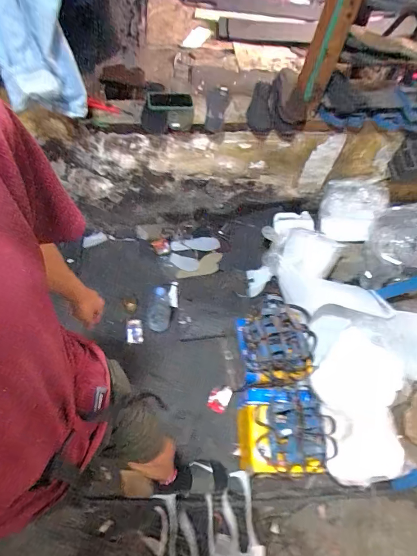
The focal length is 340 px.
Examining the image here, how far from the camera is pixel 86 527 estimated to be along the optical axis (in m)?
1.147

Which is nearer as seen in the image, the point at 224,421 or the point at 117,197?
the point at 224,421

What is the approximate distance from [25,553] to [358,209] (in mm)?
1755

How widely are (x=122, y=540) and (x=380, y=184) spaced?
5.403ft

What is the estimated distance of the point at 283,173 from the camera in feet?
5.000

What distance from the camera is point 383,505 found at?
1.247m

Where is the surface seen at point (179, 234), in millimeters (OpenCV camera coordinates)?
(-146, -224, 1756)

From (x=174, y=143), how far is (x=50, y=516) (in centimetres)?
137.8

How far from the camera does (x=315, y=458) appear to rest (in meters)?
1.030

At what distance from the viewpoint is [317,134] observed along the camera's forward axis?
134.3 cm

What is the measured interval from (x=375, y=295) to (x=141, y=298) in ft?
3.199

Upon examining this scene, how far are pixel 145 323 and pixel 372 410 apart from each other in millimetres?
934

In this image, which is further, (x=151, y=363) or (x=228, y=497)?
(x=151, y=363)

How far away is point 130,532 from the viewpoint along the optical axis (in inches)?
45.40

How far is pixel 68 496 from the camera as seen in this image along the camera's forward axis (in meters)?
1.178

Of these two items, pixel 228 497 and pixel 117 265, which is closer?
pixel 228 497

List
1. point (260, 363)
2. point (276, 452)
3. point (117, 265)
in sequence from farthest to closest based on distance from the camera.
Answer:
point (117, 265) > point (260, 363) > point (276, 452)

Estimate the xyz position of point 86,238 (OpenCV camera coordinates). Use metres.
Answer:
(-0.585, -0.189, 1.650)

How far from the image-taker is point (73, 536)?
1132mm

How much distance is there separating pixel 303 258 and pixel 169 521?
1109 millimetres

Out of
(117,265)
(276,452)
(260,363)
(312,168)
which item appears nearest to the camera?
(276,452)

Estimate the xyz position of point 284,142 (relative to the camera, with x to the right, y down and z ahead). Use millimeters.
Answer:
(304, -541, 1373)

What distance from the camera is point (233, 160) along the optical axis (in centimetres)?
144.0
